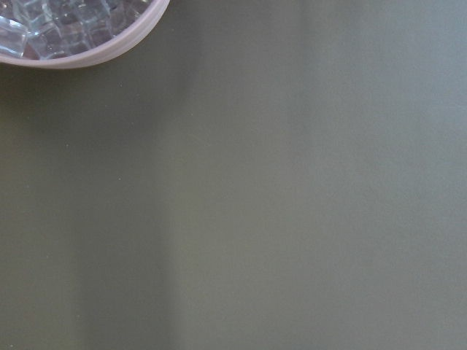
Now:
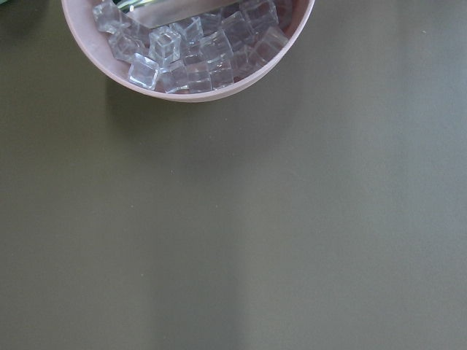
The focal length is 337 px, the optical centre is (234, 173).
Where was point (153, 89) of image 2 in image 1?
[23, 56]
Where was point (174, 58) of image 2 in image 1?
[47, 19]
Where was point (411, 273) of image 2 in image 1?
[317, 228]
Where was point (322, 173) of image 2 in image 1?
[227, 137]
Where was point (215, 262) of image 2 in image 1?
[123, 237]
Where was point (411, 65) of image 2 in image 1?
[310, 18]
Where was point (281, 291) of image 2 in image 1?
[193, 259]
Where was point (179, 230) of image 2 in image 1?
[82, 208]
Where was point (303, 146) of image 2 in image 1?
[205, 111]
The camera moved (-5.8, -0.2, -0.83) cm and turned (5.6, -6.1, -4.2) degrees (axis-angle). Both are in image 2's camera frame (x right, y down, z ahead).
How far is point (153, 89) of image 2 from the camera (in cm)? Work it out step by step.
In image 1: (23, 56)
Lens distortion: small
Without the rotation = (23, 56) rotated by (-5.6, 6.1, 4.2) degrees = (82, 85)
Shift in x = 82 − 153 = -71 px
Pixels from centre = 82 − 234 = -152 px
Depth = (focal length × move right − pixels from centre × move ahead) ÷ shift = (337 × (-5.8) − (-152) × (-0.83)) ÷ (-71) = (-1954.6 − 126.16) ÷ (-71) = -2080.76 ÷ (-71) = 29.3 cm
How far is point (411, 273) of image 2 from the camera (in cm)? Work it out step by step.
In image 1: (317, 228)
Lens distortion: small
Without the rotation = (317, 228) rotated by (-5.6, 6.1, 4.2) degrees = (353, 273)
Shift in x = 353 − 411 = -58 px
Pixels from centre = 353 − 234 = 119 px
Depth = (focal length × move right − pixels from centre × move ahead) ÷ shift = (337 × (-5.8) − 119 × (-0.83)) ÷ (-58) = (-1954.6 − (-98.77)) ÷ (-58) = -1855.83 ÷ (-58) = 32.0 cm
